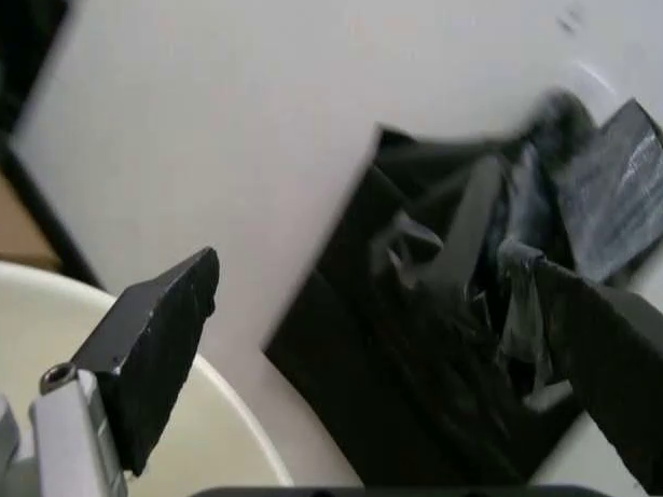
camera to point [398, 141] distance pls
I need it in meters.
~0.431 meters.

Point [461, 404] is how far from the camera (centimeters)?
~38.4 centimeters.

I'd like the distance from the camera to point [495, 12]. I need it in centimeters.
~43.6 centimeters.

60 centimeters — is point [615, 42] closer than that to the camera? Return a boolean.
True

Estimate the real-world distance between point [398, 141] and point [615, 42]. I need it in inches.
~10.0 inches.

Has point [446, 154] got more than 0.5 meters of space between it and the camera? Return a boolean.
False

